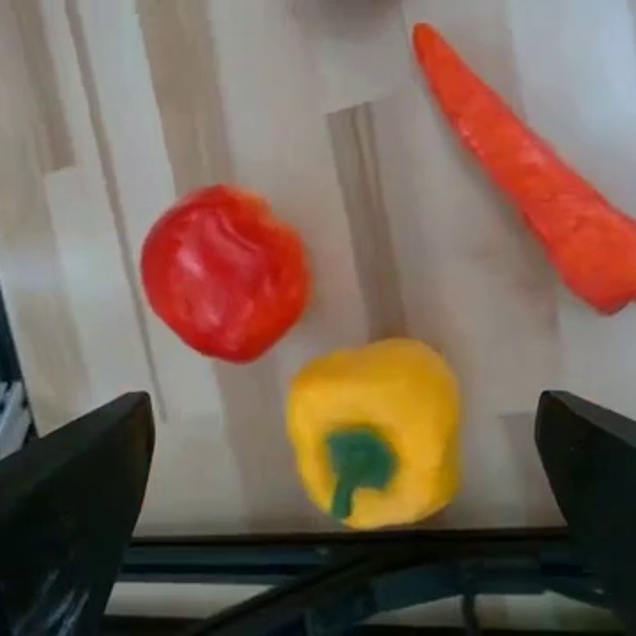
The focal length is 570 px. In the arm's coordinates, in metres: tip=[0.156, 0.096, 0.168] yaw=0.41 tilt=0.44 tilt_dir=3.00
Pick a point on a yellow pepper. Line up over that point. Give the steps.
Yellow pepper: pixel (373, 430)
Spot straight below the gripper: (456, 317)
Gap right in the picture ≈ -0.021 m
Gap up in the picture ≈ -0.035 m
Picture right, in the arm's axes = (cos(yaw), sin(yaw)) = (cos(0.41), sin(0.41)) = (0.917, 0.399)
Picture up, in the arm's axes = (-sin(yaw), cos(yaw)) = (-0.399, 0.917)
Move = gap right × picture right + gap up × picture up = -0.021 × (0.917, 0.399) + (-0.035) × (-0.399, 0.917) = (-0.005, -0.040) m
Target = tip + move = (0.156, 0.096) + (-0.005, -0.040) = (0.151, 0.056) m
Length of the move = √((-0.005)² + (-0.040)²) = 0.040 m
Lined up to begin with (within 0.02 m)? 0.040 ≥ 0.02, so no
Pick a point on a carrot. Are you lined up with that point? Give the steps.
Carrot: pixel (537, 174)
Spot straight below the gripper: (456, 317)
Gap right in the picture ≈ 0.031 m
Gap up in the picture ≈ 0.061 m
Picture right, in the arm's axes = (cos(yaw), sin(yaw)) = (cos(0.41), sin(0.41)) = (0.917, 0.399)
Picture up, in the arm's axes = (-sin(yaw), cos(yaw)) = (-0.399, 0.917)
Move = gap right × picture right + gap up × picture up = 0.031 × (0.917, 0.399) + 0.061 × (-0.399, 0.917) = (0.004, 0.068) m
Target = tip + move = (0.156, 0.096) + (0.004, 0.068) = (0.160, 0.164) m
Length of the move = √(0.004² + 0.068²) = 0.068 m
Lined up (within 0.02 m)? 0.068 ≥ 0.02, so no
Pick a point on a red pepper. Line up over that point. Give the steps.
Red pepper: pixel (225, 271)
Spot straight below the gripper: (456, 317)
Gap right in the picture ≈ -0.089 m
Gap up in the picture ≈ 0.023 m
Picture right, in the arm's axes = (cos(yaw), sin(yaw)) = (cos(0.41), sin(0.41)) = (0.917, 0.399)
Picture up, in the arm's axes = (-sin(yaw), cos(yaw)) = (-0.399, 0.917)
Move = gap right × picture right + gap up × picture up = -0.089 × (0.917, 0.399) + 0.023 × (-0.399, 0.917) = (-0.091, -0.014) m
Target = tip + move = (0.156, 0.096) + (-0.091, -0.014) = (0.065, 0.082) m
Length of the move = √((-0.091)² + (-0.014)²) = 0.092 m
Lined up to begin with (within 0.02 m)? 0.092 ≥ 0.02, so no
